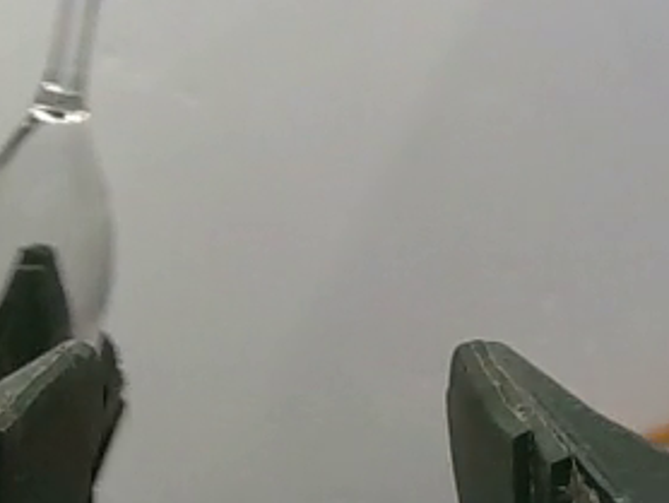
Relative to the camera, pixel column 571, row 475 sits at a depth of 92 millimetres.
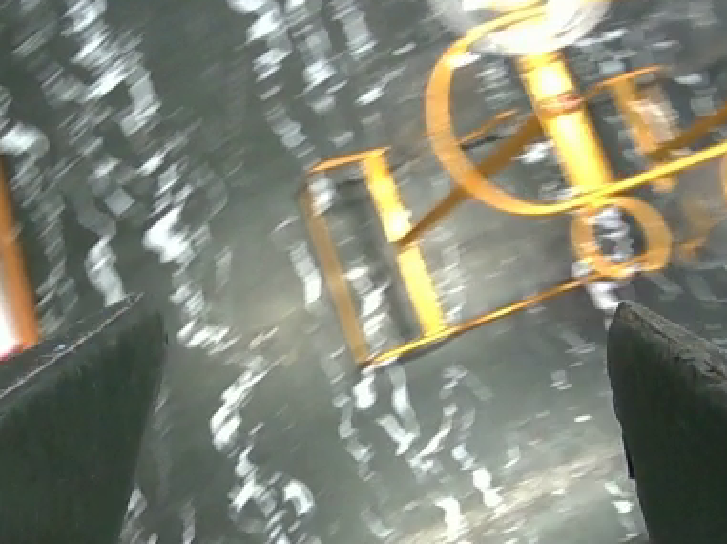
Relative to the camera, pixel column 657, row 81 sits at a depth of 683 millimetres.
